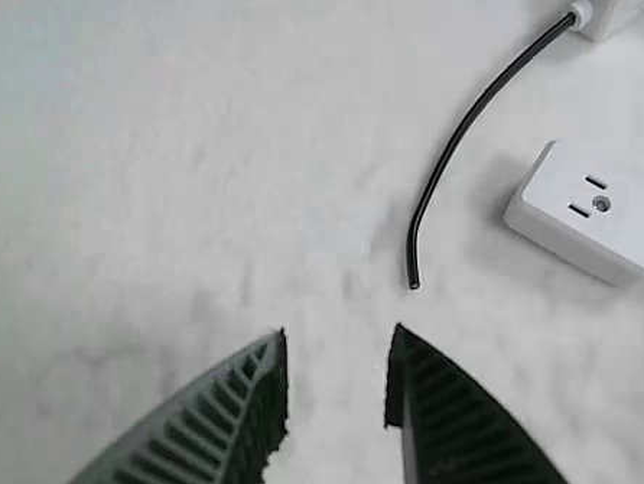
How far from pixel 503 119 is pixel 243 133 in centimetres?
10.1

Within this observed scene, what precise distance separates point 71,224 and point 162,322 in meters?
0.055

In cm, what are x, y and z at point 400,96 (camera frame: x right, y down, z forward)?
(3.1, -5.8, 25.8)

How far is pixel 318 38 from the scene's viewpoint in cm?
27.4

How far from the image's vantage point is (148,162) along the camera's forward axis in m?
0.254

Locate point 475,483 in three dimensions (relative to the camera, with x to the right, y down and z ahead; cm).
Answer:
(2.1, 3.3, 9.0)

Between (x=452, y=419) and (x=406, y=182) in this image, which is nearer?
(x=452, y=419)

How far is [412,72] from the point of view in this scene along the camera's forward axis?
0.262 m

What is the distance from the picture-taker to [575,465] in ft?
0.645

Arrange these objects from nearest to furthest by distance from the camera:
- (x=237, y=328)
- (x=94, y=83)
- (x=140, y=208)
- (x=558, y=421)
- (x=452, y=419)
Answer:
(x=452, y=419) → (x=558, y=421) → (x=237, y=328) → (x=140, y=208) → (x=94, y=83)

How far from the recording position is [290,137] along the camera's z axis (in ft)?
0.832

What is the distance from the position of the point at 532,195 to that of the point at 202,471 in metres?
0.153

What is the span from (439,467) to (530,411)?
0.122 meters

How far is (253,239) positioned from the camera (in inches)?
9.31

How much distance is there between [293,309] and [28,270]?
9.9 cm

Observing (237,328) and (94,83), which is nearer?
(237,328)

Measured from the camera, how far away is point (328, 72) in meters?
0.265

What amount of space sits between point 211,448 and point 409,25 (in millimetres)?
219

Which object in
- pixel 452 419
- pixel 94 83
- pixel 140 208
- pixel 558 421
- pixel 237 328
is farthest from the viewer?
pixel 94 83

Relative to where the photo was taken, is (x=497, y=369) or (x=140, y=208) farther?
(x=140, y=208)

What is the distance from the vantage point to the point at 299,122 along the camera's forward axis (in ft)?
0.841

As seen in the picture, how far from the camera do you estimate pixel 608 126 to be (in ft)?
0.803

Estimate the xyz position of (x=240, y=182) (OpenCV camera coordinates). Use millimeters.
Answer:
(-31, -22, 247)
